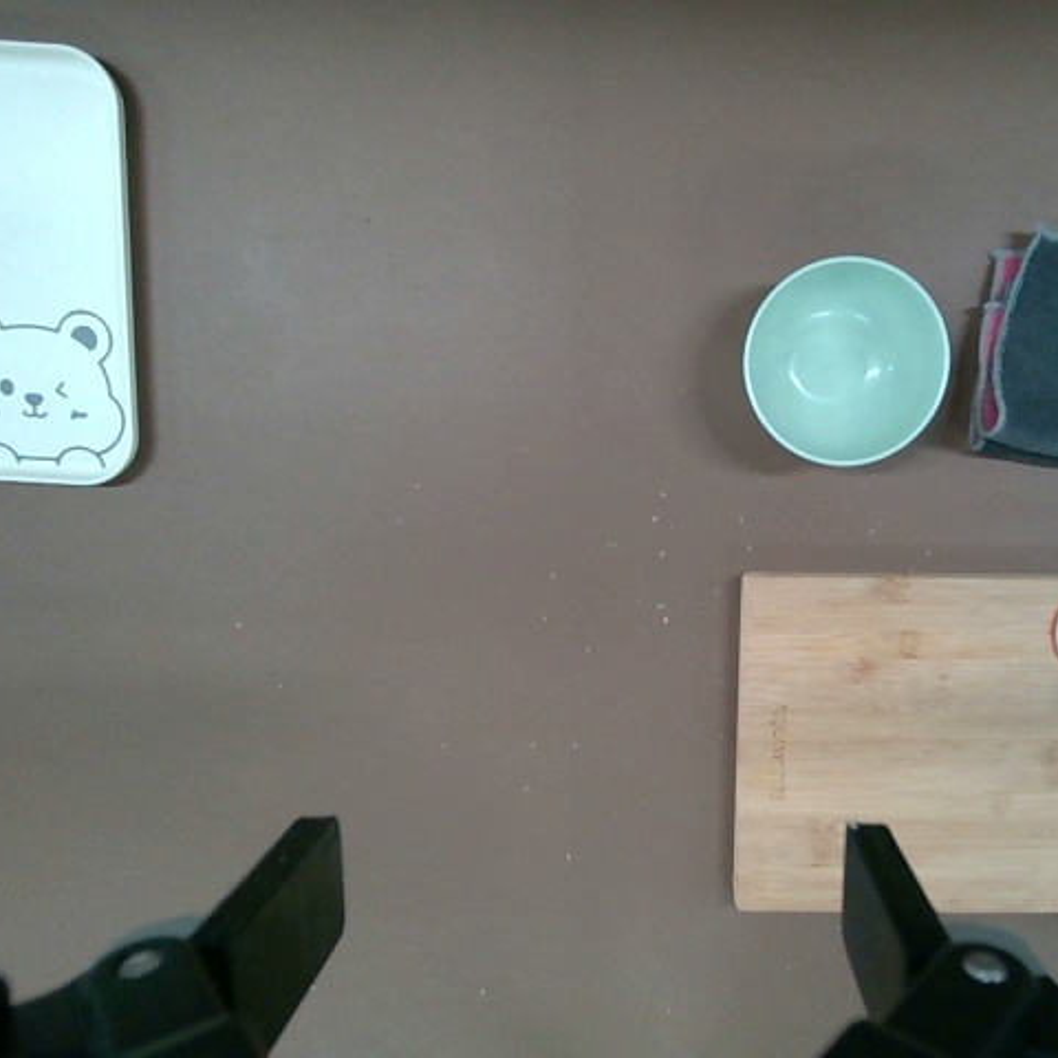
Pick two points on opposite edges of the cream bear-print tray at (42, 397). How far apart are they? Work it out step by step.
Physical span ~ 26.9 cm
Edge pixels: (41, 45), (41, 481)
Apparent span = 481 - 45 = 436 px
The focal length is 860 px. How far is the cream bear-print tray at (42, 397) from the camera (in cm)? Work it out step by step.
Depth = focal length * physical span / apparent span = 860 * 26.9 / 436 = 53.1 cm
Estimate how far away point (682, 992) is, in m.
0.618
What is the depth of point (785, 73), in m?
0.522
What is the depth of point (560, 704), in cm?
58.5
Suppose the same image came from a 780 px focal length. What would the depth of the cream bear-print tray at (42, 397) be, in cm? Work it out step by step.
Depth = focal length * physical span / apparent span = 780 * 26.9 / 436 = 48.1 cm
